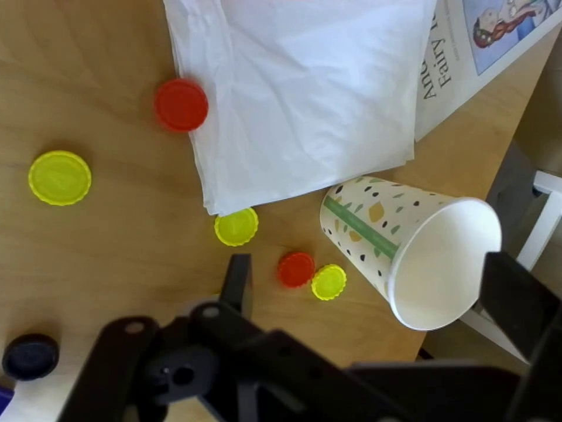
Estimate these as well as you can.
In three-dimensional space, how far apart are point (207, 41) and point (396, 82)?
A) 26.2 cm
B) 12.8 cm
B
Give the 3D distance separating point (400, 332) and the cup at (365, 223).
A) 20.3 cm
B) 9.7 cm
A
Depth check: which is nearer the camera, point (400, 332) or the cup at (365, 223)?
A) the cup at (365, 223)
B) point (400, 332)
A
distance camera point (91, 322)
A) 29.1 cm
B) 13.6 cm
A
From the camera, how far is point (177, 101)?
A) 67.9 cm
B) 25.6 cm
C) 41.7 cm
B
